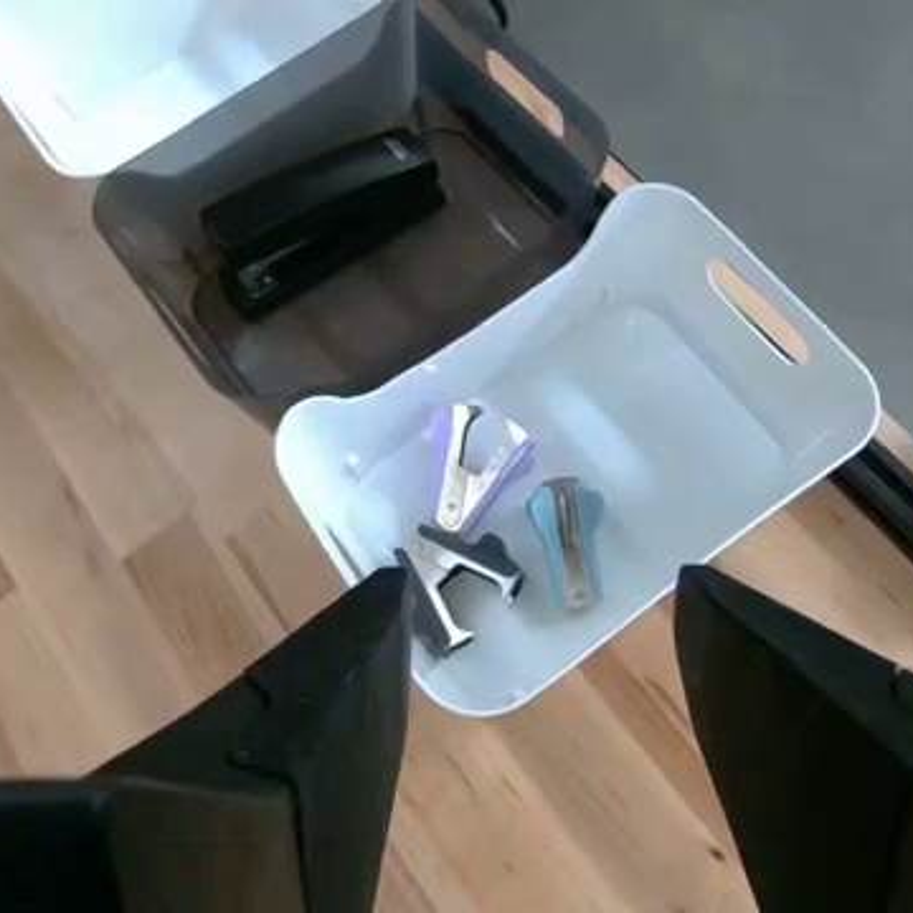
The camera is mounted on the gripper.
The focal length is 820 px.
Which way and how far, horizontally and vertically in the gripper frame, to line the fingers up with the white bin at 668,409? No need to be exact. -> right by 3 in and down by 2 in
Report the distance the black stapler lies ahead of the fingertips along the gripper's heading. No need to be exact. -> approx. 12 in
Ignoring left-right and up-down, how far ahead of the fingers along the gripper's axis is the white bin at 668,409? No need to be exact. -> approx. 11 in
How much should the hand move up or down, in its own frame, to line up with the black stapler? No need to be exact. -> up by 1 in
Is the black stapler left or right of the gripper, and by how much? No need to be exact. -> left by 4 in
